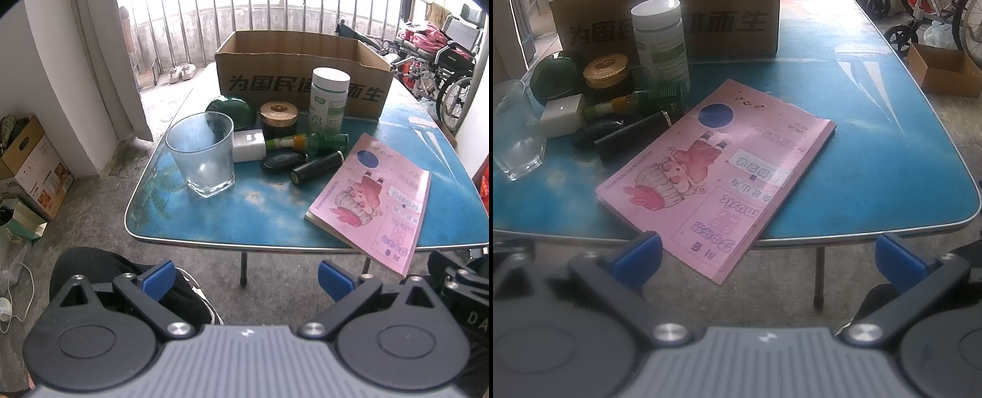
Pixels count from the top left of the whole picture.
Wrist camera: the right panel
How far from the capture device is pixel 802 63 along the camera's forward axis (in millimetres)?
387

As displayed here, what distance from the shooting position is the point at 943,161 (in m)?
0.279

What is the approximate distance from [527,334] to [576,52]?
1.345 ft

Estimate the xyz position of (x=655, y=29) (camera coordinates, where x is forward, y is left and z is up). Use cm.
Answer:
(28.9, 8.6, 16.6)

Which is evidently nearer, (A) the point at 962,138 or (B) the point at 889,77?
(B) the point at 889,77

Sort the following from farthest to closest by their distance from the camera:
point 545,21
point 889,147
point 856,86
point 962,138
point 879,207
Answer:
point 545,21 > point 962,138 > point 856,86 > point 889,147 > point 879,207

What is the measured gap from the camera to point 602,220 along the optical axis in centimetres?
27.0

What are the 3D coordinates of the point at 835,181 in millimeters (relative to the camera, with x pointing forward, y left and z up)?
(278, -85, 14)

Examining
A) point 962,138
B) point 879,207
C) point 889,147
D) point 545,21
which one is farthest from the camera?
point 545,21

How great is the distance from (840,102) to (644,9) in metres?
0.236

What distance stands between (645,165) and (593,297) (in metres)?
0.232

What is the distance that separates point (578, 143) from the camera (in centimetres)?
31.8

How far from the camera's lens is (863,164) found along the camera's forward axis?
0.286m

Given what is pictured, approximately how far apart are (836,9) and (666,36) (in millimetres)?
368

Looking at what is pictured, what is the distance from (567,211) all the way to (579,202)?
0.016 m

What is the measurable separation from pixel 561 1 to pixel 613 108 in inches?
6.72

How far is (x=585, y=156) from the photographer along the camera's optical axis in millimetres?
317

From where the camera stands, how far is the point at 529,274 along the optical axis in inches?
2.91

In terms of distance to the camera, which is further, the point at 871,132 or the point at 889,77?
the point at 889,77

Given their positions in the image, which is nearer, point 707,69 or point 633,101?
point 633,101

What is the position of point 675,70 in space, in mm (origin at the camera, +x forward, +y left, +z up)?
(335, 70, 137)

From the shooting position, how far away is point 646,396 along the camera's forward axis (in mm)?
44

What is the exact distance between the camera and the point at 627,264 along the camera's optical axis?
3.80 inches
